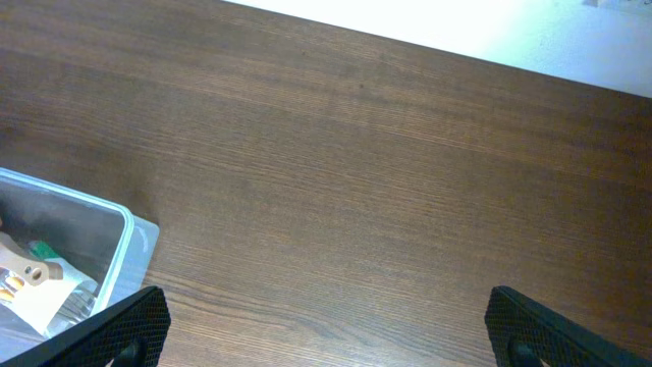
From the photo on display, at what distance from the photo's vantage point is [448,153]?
18.28 inches

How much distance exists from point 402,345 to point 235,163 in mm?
311

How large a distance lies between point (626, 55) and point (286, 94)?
45.9cm

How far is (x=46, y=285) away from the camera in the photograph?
1.137ft

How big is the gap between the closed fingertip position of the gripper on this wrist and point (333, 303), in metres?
0.334

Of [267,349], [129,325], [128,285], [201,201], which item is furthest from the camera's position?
[201,201]

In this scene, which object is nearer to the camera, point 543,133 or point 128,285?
point 128,285

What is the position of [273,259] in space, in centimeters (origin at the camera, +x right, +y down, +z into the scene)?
(-6.2, 9.6, 41.4)

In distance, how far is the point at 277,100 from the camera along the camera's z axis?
461 mm

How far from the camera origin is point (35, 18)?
45.9cm

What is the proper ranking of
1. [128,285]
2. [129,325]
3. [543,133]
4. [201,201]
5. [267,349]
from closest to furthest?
[129,325], [128,285], [267,349], [201,201], [543,133]

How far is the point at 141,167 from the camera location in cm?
42.6

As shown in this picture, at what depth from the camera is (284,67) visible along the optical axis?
47.3cm

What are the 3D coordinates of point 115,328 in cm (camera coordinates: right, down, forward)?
(-4.6, 3.3, 7.3)

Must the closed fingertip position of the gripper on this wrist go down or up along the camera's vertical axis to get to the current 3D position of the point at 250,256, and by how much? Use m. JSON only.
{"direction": "down", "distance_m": 0.057}

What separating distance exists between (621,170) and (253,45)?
56.9cm

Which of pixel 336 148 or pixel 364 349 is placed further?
pixel 336 148

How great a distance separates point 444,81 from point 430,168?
13.9 cm

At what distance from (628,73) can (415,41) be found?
306 mm

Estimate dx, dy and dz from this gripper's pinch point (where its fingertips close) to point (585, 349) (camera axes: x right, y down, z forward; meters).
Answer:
(0.048, -0.004, -0.035)

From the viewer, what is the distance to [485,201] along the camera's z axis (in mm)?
453

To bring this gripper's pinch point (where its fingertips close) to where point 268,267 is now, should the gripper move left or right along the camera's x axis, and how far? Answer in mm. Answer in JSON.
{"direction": "left", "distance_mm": 68}

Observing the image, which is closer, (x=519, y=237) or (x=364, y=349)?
(x=364, y=349)

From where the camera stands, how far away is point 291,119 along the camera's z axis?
45.6cm

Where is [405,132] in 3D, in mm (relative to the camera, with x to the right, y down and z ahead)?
(117, -71, 466)

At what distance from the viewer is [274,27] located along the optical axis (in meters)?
0.485

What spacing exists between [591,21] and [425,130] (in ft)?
0.757
